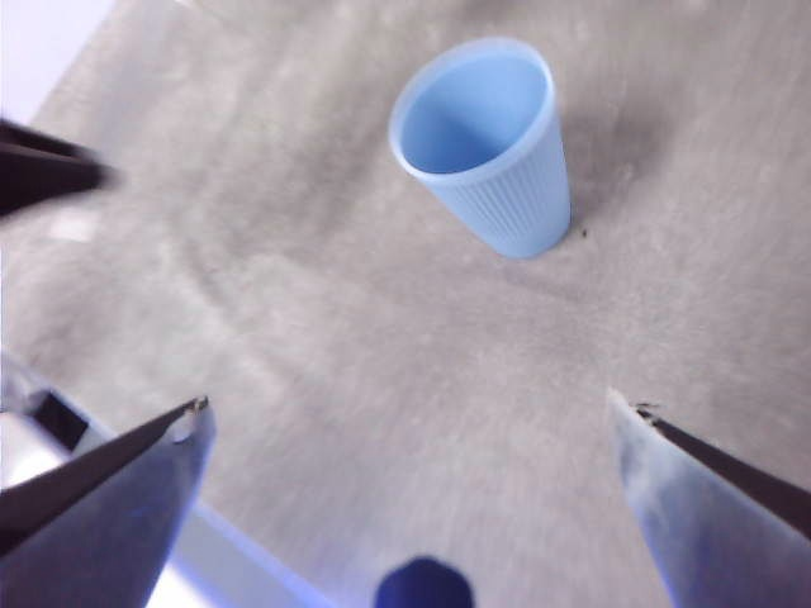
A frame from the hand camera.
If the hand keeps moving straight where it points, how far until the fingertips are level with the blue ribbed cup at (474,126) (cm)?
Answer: 22.4
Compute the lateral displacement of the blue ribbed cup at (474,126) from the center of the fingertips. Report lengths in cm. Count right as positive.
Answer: +3.4
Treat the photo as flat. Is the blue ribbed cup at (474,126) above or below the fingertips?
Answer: above
